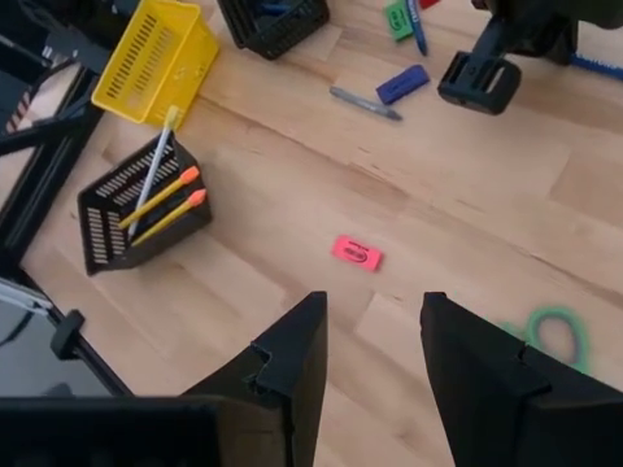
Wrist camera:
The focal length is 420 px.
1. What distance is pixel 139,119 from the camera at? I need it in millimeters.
Estimated at 499 millimeters.
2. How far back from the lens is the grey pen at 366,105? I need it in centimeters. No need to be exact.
42 centimeters, roughly.
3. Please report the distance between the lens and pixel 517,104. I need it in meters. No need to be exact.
About 0.36 meters from the camera.
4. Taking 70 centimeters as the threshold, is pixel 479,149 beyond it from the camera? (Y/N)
N
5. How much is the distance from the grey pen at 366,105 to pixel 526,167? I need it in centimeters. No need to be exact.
Best guess: 17 centimeters.
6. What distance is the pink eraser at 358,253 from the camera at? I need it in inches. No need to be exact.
Maybe 15 inches.
